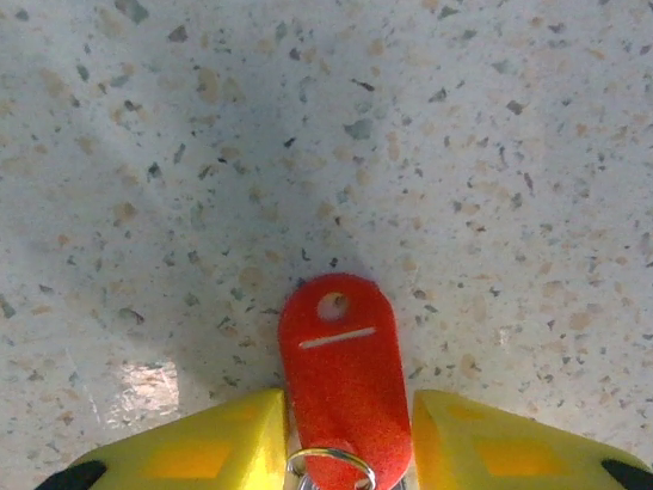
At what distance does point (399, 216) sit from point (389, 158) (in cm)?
1.1

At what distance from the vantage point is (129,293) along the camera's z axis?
0.09 meters

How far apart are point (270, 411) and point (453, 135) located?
2.24 inches

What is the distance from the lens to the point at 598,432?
0.10 meters

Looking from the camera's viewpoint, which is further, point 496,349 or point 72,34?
point 496,349

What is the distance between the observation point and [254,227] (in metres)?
0.08

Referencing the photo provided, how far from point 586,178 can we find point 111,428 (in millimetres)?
103

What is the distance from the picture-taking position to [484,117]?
0.08 m

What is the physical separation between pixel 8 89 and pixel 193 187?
0.105 ft

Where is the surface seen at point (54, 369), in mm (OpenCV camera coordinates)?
(-51, 23, 89)

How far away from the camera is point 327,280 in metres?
0.09

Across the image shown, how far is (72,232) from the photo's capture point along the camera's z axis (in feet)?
0.27

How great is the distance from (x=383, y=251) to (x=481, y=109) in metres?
0.03

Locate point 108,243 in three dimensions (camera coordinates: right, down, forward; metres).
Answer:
(-0.038, 0.000, 0.083)

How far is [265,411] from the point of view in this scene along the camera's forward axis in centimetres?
8.0

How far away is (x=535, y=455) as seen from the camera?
0.225 feet

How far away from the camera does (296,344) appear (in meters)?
0.08

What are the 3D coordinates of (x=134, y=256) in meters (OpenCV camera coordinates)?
(-0.034, 0.002, 0.084)

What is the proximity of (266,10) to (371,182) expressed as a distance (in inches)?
1.28
